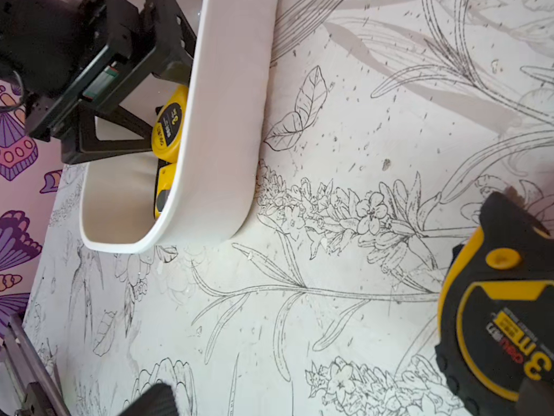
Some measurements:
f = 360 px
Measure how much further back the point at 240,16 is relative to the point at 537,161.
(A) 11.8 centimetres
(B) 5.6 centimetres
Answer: A
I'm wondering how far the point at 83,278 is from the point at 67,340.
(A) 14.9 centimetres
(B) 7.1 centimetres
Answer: B
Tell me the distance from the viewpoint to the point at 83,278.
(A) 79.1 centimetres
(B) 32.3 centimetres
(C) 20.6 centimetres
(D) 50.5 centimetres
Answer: D
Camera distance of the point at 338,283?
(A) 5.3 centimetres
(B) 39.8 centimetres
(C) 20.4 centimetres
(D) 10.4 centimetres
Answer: C
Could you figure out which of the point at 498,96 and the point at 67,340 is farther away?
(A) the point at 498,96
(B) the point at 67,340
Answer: B
